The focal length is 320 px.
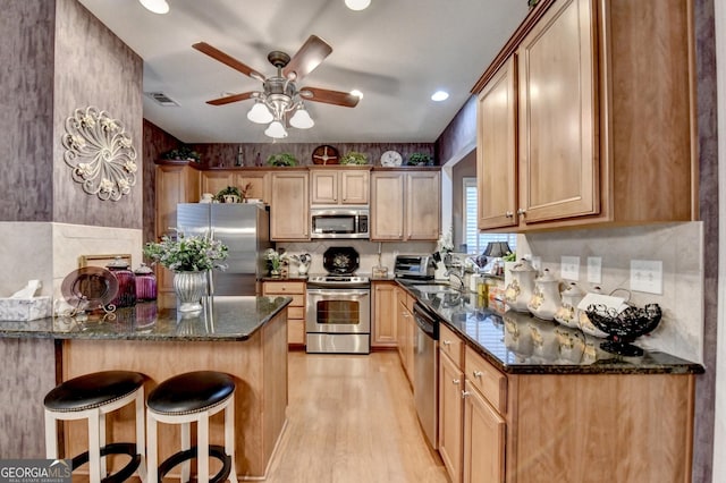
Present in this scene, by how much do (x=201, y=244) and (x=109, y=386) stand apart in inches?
31.9

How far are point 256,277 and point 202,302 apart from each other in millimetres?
1625

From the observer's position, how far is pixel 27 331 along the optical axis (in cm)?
151

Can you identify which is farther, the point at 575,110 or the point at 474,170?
the point at 474,170

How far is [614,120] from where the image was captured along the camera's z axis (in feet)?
3.47

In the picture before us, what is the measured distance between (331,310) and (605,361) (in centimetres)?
302

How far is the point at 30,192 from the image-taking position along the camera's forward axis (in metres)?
1.84

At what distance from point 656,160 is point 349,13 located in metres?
1.84

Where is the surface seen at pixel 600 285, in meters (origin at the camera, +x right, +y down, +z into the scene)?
(1.10, 0.20, 1.46)

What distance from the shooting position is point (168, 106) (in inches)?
131

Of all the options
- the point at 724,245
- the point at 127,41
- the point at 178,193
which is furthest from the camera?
the point at 178,193

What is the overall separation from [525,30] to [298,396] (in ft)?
9.66

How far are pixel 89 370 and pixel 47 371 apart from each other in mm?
180

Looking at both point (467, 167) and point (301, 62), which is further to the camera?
point (467, 167)

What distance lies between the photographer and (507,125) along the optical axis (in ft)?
5.42

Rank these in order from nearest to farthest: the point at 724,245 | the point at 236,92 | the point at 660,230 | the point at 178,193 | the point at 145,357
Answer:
1. the point at 724,245
2. the point at 660,230
3. the point at 145,357
4. the point at 236,92
5. the point at 178,193

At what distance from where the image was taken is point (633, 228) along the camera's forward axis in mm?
1293

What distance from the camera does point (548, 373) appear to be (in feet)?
3.44

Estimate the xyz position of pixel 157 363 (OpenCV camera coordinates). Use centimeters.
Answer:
(-109, 64, 167)

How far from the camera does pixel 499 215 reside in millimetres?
1771

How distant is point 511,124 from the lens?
1604 millimetres

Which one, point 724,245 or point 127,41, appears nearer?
point 724,245

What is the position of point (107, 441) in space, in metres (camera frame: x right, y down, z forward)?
(-1.37, 1.07, 1.69)
